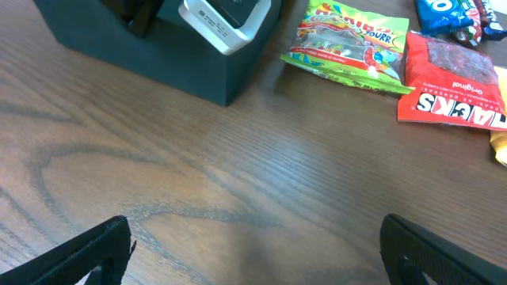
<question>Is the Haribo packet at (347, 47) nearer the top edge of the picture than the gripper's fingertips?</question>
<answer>yes</answer>
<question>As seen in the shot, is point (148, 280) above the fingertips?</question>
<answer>no</answer>
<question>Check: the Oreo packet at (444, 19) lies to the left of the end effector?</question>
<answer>no</answer>
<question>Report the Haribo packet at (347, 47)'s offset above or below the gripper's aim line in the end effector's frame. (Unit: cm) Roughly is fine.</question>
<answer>5 centimeters up</answer>
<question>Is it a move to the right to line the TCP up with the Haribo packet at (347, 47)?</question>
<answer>yes</answer>
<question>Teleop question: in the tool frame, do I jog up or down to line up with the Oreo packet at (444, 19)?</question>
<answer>up</answer>
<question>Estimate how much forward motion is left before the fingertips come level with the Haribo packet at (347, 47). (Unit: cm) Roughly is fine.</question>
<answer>about 24 centimeters</answer>
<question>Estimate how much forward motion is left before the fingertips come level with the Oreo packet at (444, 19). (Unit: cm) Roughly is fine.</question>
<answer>about 32 centimeters</answer>
